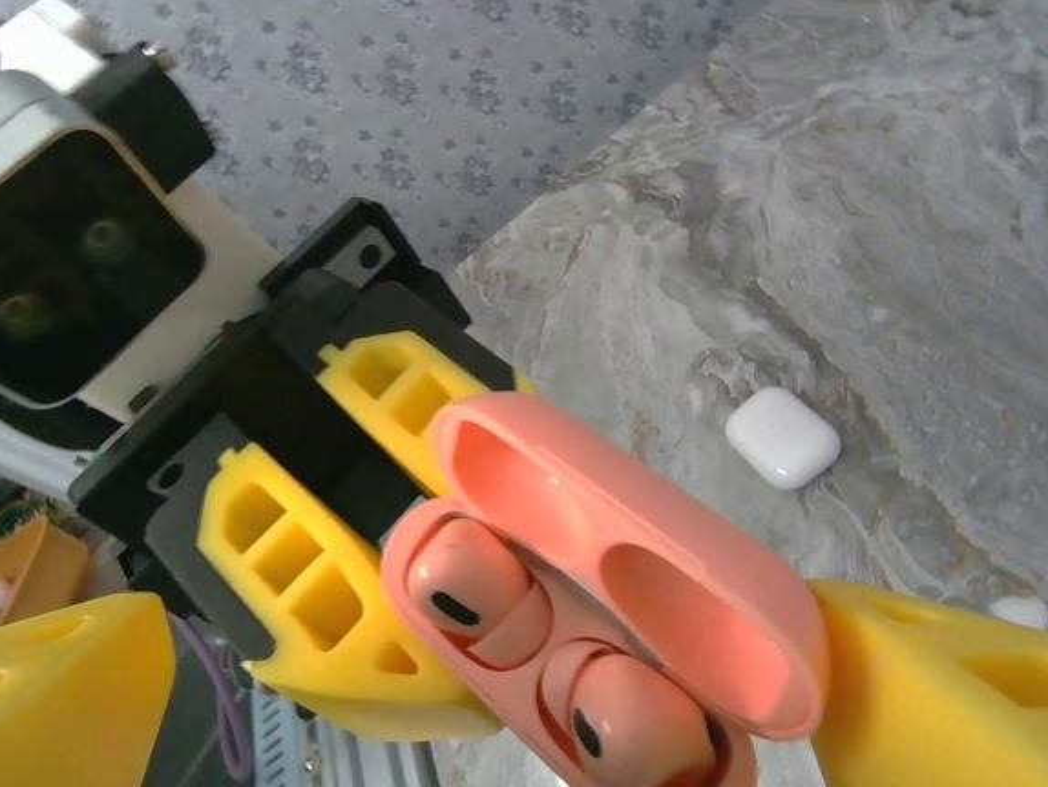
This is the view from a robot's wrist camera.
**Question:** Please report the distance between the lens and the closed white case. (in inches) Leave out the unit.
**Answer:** 15

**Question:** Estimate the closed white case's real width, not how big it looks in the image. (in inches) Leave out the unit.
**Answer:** 2

